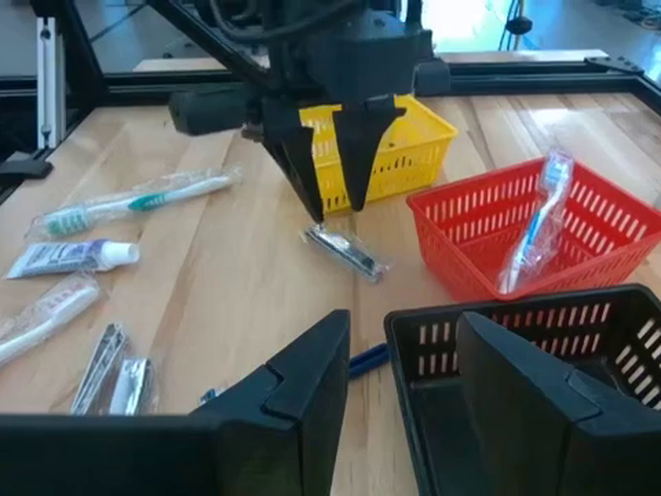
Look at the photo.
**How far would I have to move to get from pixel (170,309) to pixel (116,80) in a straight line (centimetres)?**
43.4 centimetres

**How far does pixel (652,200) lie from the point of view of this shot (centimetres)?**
39.2 centimetres

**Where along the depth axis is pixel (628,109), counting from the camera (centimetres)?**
53.7 centimetres

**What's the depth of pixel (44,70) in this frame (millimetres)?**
538 millimetres

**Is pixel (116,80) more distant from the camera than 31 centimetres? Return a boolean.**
True

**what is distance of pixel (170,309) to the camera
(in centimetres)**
33.0 centimetres

